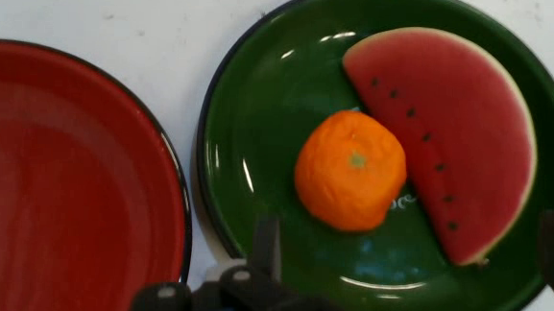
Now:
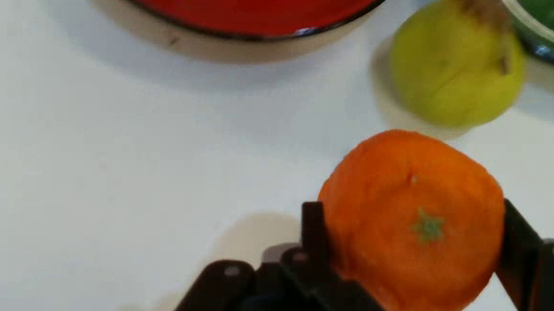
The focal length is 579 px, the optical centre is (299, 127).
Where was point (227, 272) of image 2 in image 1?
on the gripper
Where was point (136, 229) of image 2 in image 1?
out of view
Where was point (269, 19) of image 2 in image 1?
out of view
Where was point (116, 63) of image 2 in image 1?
out of view
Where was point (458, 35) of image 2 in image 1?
out of view
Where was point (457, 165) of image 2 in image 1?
moved
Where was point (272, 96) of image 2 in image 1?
out of view
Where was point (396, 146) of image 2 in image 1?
moved
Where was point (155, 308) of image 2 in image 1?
out of view
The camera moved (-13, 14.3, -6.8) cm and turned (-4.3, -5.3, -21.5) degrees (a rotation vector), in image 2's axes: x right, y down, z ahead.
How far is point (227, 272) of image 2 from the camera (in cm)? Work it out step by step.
In image 1: it moves with the camera, so can't triangulate
Estimated depth ≈ 13.2 cm
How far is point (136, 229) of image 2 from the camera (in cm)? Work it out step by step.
In image 1: out of view, so can't triangulate
Estimated depth ≈ 33.4 cm
